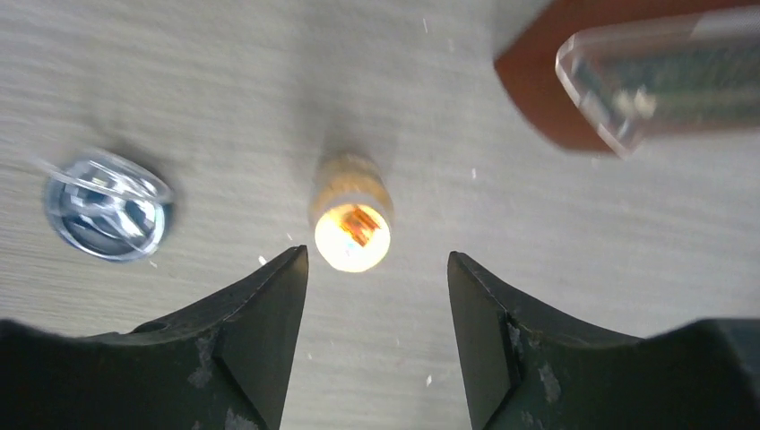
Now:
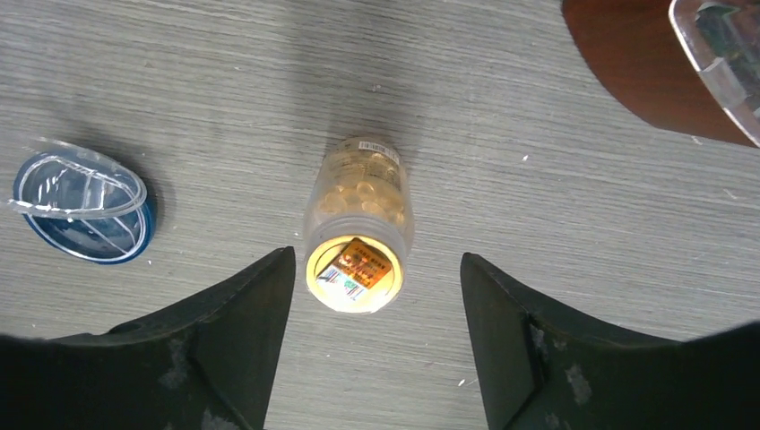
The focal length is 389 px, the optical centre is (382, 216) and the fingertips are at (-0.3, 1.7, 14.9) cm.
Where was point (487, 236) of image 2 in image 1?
[447, 239]
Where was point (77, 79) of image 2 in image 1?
[117, 100]
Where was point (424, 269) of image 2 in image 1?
[397, 268]
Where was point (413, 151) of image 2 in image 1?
[388, 168]
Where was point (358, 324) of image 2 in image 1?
[338, 323]
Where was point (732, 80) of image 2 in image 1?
[598, 109]
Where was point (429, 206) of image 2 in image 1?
[401, 213]
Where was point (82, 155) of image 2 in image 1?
[114, 161]
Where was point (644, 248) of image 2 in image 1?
[569, 250]
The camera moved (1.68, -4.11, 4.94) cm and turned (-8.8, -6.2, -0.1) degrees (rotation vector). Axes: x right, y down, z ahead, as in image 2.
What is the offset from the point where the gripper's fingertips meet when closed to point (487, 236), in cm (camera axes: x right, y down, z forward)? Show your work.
Match in image 1: (447, 239)
Lens distortion: small
With the camera's turn undone = (447, 239) rotated by (8.8, 6.2, 0.1) degrees = (492, 179)
Parallax in y = 179 - 236 = -57 px
Pixels from centre = 179 - 216 = -37 px
Depth = (focal length × move down - pixels from centre × move ahead) / parallax = (389 × (-4.11) - (-37) × 4.94) / (-57) = (-1598.79 - (-182.78)) / (-57) = -1416.01 / (-57) = 24.8 cm
Right of the camera = (x - centre x) × depth / focal length = (487 - 382) × 24.8 / 389 = 6.7 cm
Down from the camera = (y - centre y) × depth / focal length = (236 - 216) × 24.8 / 389 = 1.3 cm
Offset = (right, down, depth) - fingertips = (6.7, 1.3, 24.8) - (-0.3, 1.7, 14.9) = (7.0, -0.4, 9.9) cm
Between the fingers? no
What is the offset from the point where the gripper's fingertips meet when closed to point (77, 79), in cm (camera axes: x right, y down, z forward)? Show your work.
Match in image 1: (117, 100)
Lens distortion: small
With the camera's turn undone = (117, 100) rotated by (8.8, 6.2, 0.1) degrees = (162, 41)
Parallax in x = 162 - 77 = 85 px
Pixels from centre = 162 - 382 = -220 px
Depth = (focal length × move right - pixels from centre × move ahead) / parallax = (389 × 1.68 - (-220) × 4.94) / 85 = (653.52 - (-1086.8)) / 85 = 1740.32 / 85 = 20.5 cm
Right of the camera ≈ -16.3 cm
Down from the camera ≈ -7.3 cm
Offset = (right, down, depth) - fingertips = (-16.3, -7.3, 20.5) - (-0.3, 1.7, 14.9) = (-16.0, -9.0, 5.6) cm
Between the fingers? no
